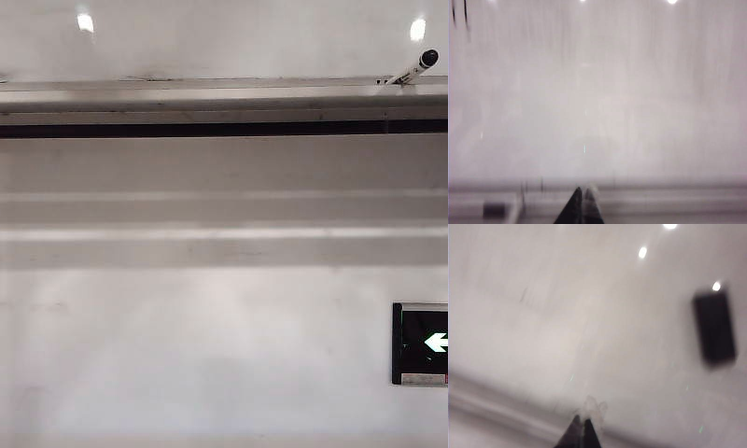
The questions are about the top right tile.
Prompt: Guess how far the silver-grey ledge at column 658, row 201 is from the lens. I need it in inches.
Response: 15.0 in.

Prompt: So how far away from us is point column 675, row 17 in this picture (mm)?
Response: 335 mm.

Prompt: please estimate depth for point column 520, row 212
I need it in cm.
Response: 35.1 cm.

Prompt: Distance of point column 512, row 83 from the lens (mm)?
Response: 357 mm.

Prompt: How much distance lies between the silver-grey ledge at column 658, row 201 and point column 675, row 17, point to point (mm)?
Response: 311 mm.

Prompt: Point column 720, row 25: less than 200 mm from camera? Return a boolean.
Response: False

